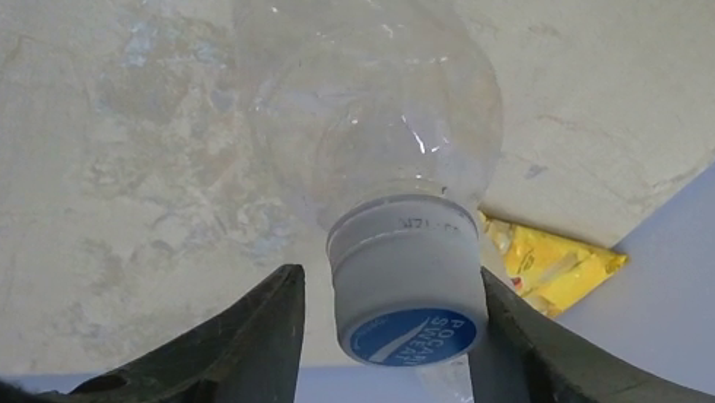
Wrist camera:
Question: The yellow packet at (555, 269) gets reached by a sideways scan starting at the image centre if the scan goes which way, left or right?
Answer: Right.

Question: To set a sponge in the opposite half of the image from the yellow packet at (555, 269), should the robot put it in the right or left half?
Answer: Left.

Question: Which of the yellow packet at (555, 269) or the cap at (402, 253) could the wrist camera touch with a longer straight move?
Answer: The yellow packet.

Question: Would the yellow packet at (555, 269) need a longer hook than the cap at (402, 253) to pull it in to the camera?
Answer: Yes.

